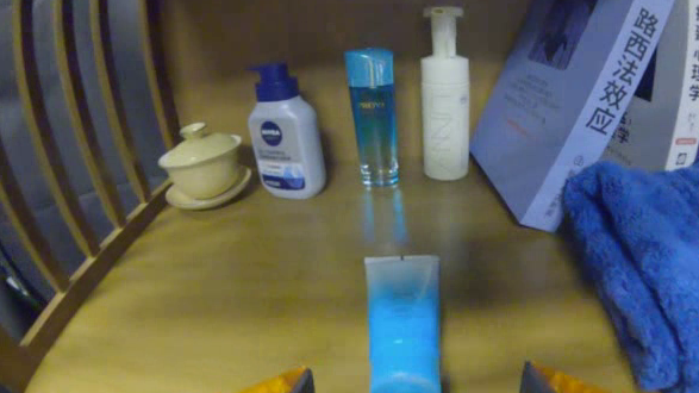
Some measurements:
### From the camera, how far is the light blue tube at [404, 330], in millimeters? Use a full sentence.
The distance between the lens and the light blue tube at [404, 330] is 153 millimeters.

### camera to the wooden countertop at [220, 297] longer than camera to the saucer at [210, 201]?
Nope.

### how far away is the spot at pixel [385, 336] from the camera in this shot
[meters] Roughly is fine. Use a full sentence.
The depth of the spot at pixel [385, 336] is 0.15 meters.

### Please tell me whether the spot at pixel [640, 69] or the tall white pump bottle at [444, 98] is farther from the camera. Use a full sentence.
Out of the spot at pixel [640, 69] and the tall white pump bottle at [444, 98], the one further from the camera is the tall white pump bottle at [444, 98].

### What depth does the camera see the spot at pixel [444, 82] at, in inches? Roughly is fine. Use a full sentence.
Measured from the camera, the spot at pixel [444, 82] is 12 inches away.

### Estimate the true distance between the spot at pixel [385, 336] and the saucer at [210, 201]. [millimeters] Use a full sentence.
The distance from the spot at pixel [385, 336] to the saucer at [210, 201] is 249 millimeters.

